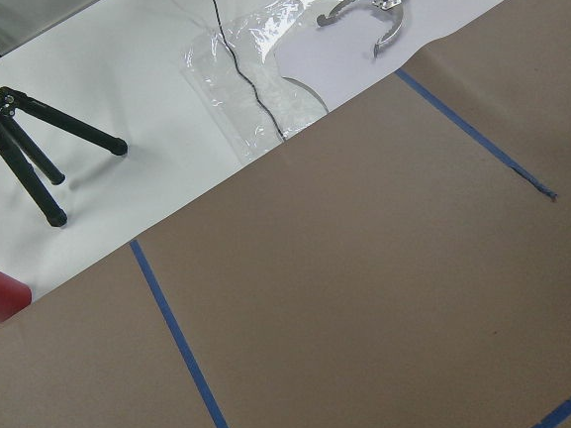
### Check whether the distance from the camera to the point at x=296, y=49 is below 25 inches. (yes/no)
No.

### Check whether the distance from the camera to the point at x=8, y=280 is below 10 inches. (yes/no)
No.

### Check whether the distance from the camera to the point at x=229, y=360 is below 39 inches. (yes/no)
Yes.

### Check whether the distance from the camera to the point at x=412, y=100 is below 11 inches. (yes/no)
No.

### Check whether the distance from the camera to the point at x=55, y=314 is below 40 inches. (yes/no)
Yes.

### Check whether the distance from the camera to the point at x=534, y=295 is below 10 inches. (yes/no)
No.

